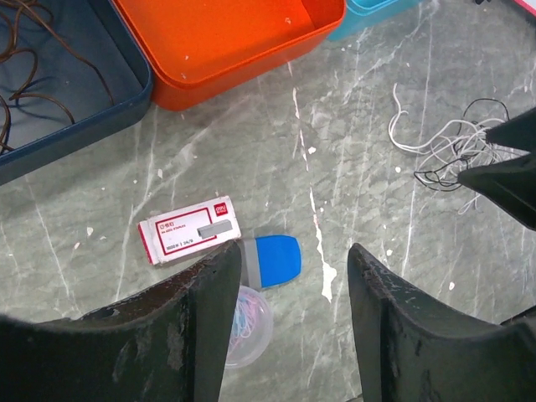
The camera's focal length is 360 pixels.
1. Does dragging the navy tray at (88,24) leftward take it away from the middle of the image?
Yes
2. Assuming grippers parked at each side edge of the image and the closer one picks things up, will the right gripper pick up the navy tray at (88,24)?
No
